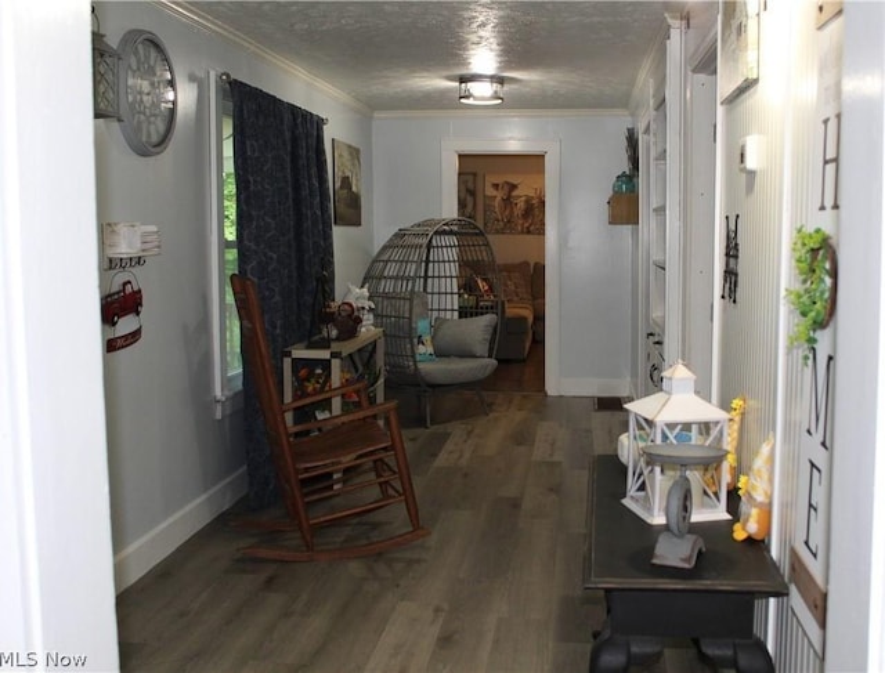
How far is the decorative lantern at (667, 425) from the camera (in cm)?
226.6
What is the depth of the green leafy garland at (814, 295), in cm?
160.4
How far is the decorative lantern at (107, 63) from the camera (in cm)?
317.2
